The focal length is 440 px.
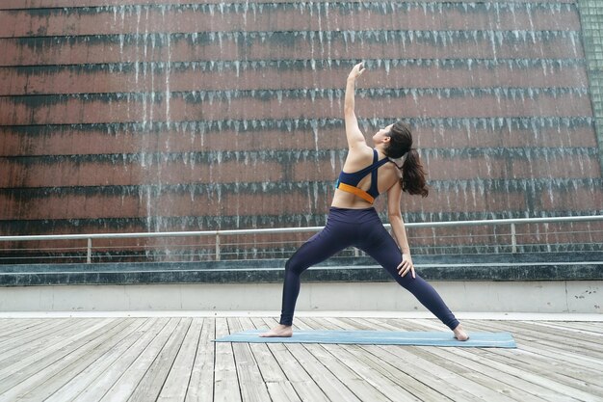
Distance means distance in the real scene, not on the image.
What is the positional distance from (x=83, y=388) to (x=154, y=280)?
214 inches

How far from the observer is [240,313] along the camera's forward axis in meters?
6.87

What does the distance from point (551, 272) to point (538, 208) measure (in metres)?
6.91

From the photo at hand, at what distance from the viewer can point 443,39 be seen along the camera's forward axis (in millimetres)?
13664

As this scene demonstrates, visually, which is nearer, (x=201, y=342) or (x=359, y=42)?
(x=201, y=342)

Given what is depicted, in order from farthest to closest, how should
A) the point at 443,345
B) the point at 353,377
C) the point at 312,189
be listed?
the point at 312,189 → the point at 443,345 → the point at 353,377

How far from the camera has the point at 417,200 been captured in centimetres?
1259

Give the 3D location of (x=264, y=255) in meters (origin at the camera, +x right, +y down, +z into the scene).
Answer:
(-0.99, 1.47, 11.72)

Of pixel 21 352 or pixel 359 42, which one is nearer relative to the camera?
pixel 21 352

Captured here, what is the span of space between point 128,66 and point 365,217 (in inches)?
478

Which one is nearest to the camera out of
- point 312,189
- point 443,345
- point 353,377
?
point 353,377

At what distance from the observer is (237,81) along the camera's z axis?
43.4ft

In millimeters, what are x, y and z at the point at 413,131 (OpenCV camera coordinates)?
(3328, -2057, 12977)

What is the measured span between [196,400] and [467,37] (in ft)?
47.2

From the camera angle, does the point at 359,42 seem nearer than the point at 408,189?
No

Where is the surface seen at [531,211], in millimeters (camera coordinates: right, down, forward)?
(6600, 304, 12570)

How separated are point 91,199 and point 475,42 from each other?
12546 mm

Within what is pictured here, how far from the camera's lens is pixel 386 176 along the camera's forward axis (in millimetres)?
3617

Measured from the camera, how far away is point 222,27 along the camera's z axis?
13.6 m

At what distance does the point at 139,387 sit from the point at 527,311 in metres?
5.95

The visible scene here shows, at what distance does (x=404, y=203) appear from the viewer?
1241cm

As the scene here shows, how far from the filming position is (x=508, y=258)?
689 cm

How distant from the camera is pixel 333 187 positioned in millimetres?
12656
